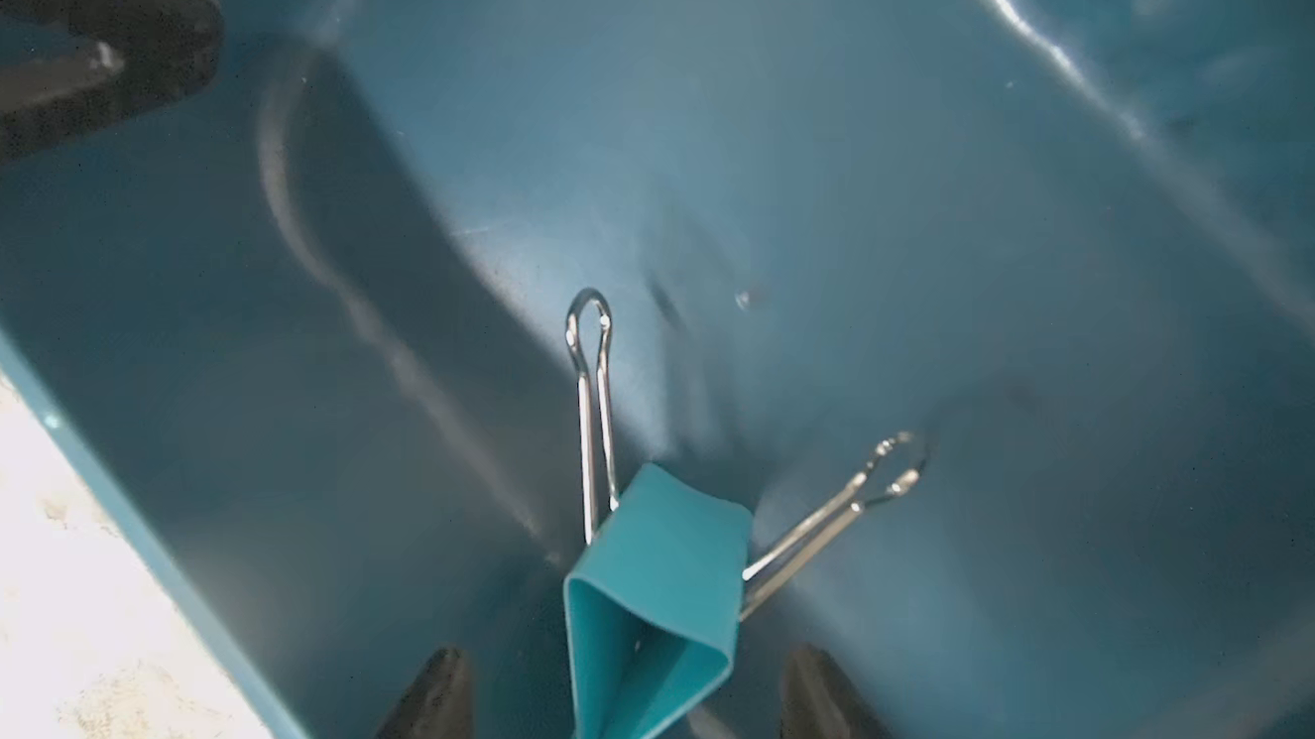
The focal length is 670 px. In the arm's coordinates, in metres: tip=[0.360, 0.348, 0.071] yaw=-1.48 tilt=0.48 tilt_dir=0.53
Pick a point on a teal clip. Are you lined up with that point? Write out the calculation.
Teal clip: at (657, 544)
Going straight down, the gripper lands at: (679, 545)
Offset right in the image: about 0.000 m
Offset up in the image: about 0.009 m
Image right, in the arm's axes = (cos(yaw), sin(yaw)) = (cos(-1.48), sin(-1.48)) = (0.091, -0.996)
Image up, in the arm's axes = (-sin(yaw), cos(yaw)) = (0.996, 0.091)
Move = offset right * image right + offset up * image up = 0.000 * (0.091, -0.996) + 0.009 * (0.996, 0.091) = (0.009, 0.001) m
Goal = tip + move = (0.360, 0.348) + (0.009, 0.001) = (0.369, 0.349) m
Distance to move = sqrt(0.009^2 + 0.001^2) = 0.009 m
Lined up (within 0.02 m)? 0.009 < 0.02, so yes
